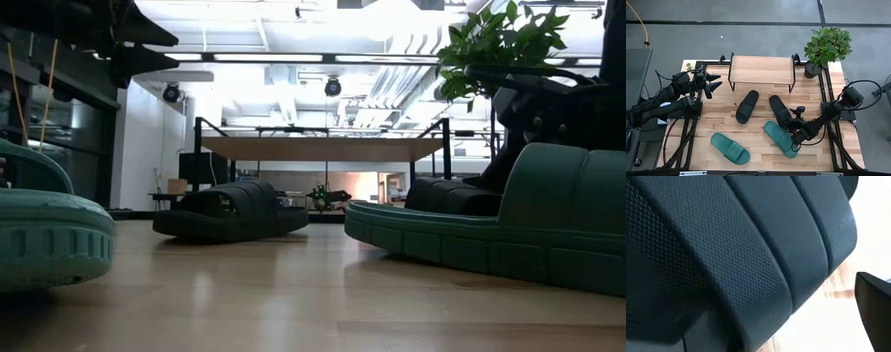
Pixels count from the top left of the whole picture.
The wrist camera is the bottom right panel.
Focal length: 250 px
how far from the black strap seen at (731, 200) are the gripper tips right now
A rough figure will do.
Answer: That's about 2 inches.
